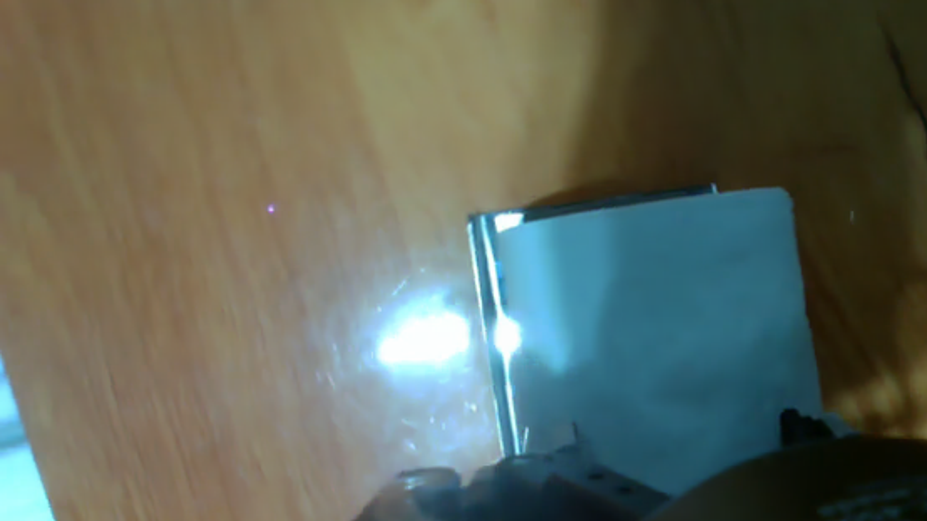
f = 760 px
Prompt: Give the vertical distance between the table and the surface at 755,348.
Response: It's 10.9 centimetres up.

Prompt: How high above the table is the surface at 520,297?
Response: Its height is 8.9 centimetres.

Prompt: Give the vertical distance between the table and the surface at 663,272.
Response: Its height is 11.1 centimetres.

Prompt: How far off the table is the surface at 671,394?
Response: It's 11.2 centimetres up.

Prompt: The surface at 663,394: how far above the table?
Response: Its height is 11.2 centimetres.

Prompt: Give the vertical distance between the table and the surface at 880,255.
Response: Its height is 0.0 centimetres.

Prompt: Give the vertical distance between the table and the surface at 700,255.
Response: Its height is 11.1 centimetres.

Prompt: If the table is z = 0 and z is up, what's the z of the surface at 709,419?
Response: It's 11.3 centimetres up.

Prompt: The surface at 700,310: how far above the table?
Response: Its height is 11.1 centimetres.

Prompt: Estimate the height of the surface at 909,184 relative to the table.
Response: It's 0.0 centimetres up.

